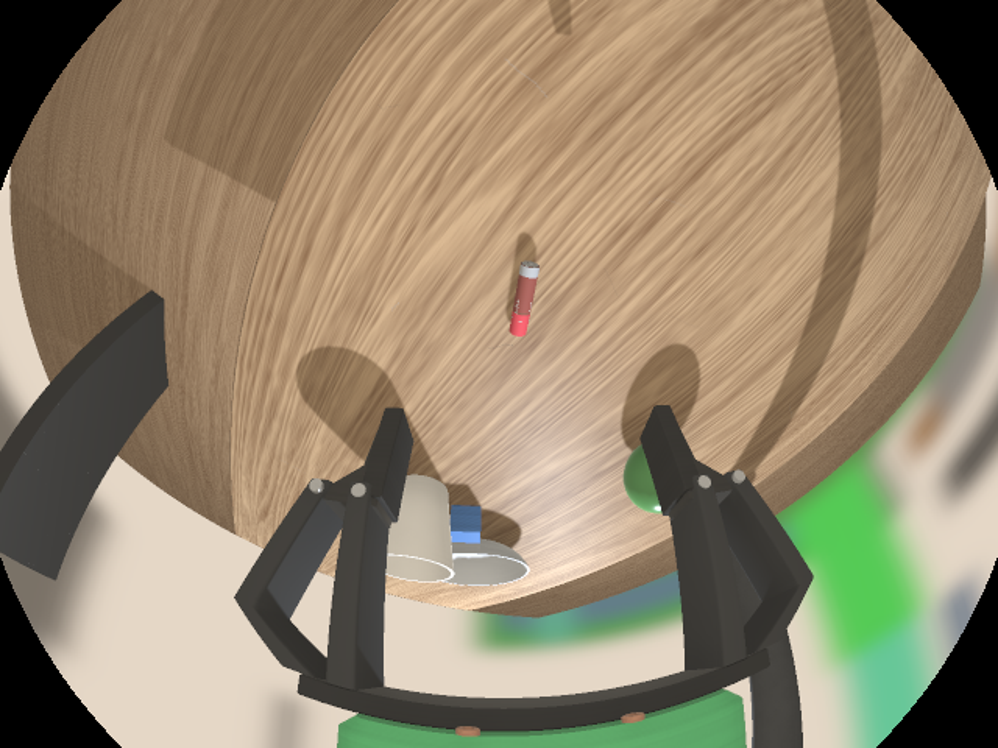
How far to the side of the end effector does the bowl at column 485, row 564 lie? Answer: My estimate is 1.3 in left.
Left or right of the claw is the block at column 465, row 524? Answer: Hmm, left.
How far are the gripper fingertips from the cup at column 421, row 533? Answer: Distance is 7.3 in.
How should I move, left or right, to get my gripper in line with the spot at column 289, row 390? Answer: Left!
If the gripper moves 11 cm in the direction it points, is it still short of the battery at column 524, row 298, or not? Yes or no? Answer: No
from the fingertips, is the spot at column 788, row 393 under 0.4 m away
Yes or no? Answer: Yes
